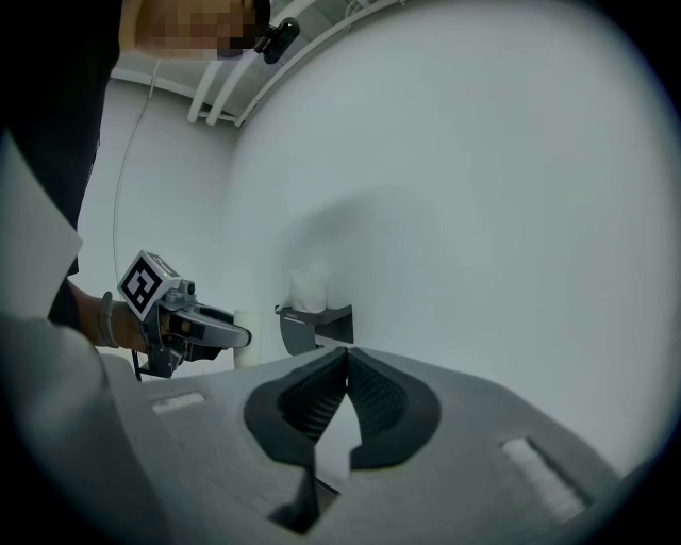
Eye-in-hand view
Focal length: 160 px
Prompt: the depth at the surface at [404, 293]? Report lengths in centimetres.
Response: 30.6cm

Prompt: Estimate depth: the surface at [361, 337]. Report lengths in centimetres.
Response: 36.4cm

Prompt: Please determine how far apart the surface at [281, 165] and the surface at [361, 337] are. Report lengths in centimetres.
Response: 71.0cm

Prompt: Compare the depth of the surface at [230, 175] and the surface at [281, 165]; which is closer to the camera?
Response: the surface at [281, 165]

Prompt: How far does the camera sit from the surface at [334, 191]? Report lengths in centimetres.
Response: 41.6cm

Prompt: Distance between the surface at [334, 191] and the surface at [310, 178] please
Report lengths in centimetres.
Response: 13.0cm

